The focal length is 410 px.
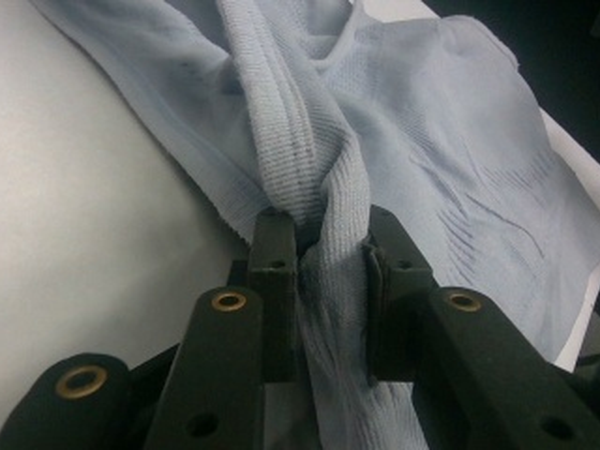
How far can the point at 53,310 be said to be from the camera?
116 millimetres

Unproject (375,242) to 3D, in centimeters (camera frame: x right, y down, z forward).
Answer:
(1.7, 0.4, 9.2)

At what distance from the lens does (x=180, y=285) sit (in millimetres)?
139

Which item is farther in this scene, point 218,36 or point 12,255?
point 218,36

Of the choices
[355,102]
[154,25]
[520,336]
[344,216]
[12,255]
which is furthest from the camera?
[355,102]

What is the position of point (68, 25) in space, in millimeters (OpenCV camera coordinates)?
(-100, -86, 171)

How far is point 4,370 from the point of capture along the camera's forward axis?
4.06 inches

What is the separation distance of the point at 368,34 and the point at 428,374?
0.752 ft

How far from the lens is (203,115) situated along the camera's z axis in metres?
0.162

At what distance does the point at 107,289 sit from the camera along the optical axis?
12.7 cm

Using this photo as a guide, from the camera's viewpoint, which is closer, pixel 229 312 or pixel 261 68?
pixel 229 312

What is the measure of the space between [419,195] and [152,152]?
0.381 feet

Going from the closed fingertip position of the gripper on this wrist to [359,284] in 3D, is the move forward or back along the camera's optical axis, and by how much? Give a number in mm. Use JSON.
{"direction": "back", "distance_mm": 20}

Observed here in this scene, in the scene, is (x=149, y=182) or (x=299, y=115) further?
(x=149, y=182)

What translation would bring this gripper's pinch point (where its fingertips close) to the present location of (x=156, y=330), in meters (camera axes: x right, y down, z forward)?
(-0.051, 0.031, 0.015)

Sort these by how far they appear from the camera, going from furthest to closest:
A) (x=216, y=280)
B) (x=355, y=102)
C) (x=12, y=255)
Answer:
1. (x=355, y=102)
2. (x=216, y=280)
3. (x=12, y=255)

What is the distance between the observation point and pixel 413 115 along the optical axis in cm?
20.9

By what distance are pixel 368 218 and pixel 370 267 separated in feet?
0.055

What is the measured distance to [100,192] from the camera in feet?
0.472

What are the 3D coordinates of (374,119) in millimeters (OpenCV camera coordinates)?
(35, -50, 193)

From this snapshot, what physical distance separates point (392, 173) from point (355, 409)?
0.374 feet

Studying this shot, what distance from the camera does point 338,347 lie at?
0.091 m

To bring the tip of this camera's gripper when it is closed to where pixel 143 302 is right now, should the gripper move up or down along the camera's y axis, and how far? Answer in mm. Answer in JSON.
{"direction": "down", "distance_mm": 23}

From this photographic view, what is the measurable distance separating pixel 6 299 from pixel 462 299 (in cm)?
11.9

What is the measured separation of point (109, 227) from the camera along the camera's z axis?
5.43 inches

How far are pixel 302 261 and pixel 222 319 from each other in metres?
0.036

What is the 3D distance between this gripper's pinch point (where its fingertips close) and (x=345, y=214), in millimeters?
17
